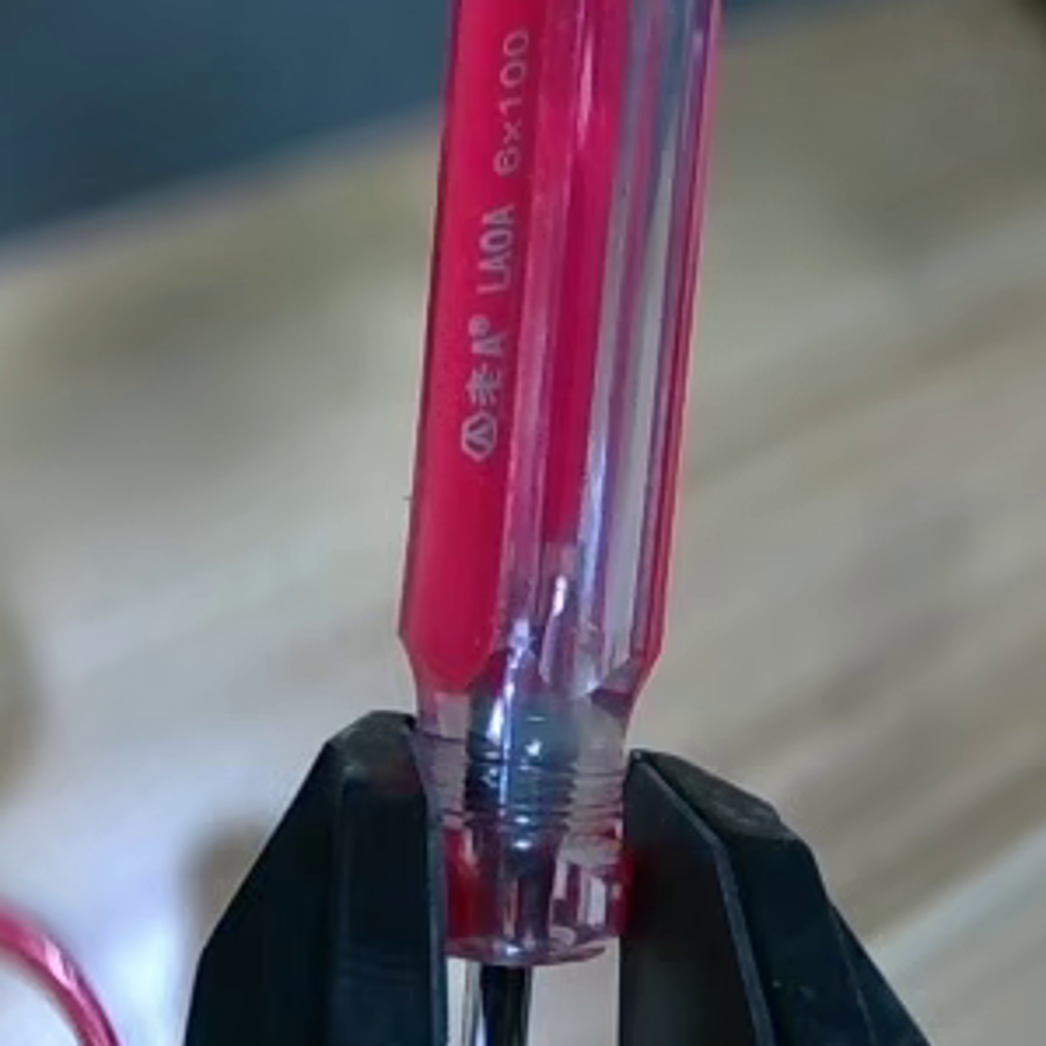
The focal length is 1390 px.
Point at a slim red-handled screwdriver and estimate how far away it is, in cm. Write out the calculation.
Location: (547, 327)
Endpoints: (415, 521), (665, 543)
Apparent size = √((665 − 415)² + (543 − 521)²) = 251 px
Physical size ≈ 2.2 cm
Distance = focal length × physical size / apparent size = 1390 × 2.2 / 251 = 12.2 cm
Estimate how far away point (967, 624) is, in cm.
33.7
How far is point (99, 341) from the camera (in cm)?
33.0
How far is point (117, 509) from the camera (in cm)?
31.4
